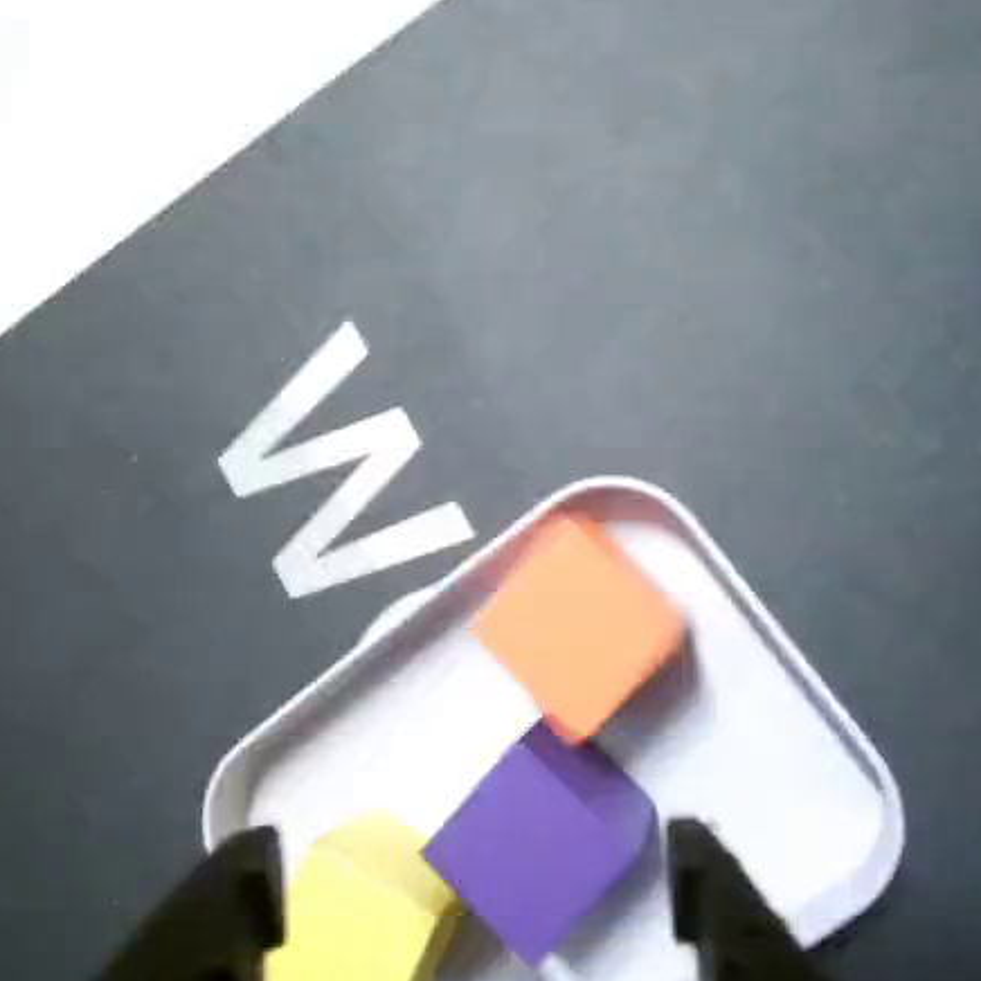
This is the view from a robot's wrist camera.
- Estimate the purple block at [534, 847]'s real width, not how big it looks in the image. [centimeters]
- I'd put it at 3.4 centimeters.
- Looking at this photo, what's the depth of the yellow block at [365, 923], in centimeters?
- The camera is 12.2 centimeters from the yellow block at [365, 923].
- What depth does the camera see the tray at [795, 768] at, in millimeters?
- Looks like 139 millimeters.
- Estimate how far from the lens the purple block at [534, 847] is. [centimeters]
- It's roughly 11.8 centimeters from the lens.
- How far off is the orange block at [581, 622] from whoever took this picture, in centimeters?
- I'd estimate 12.2 centimeters.
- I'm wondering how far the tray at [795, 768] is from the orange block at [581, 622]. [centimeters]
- 5.0 centimeters or so.
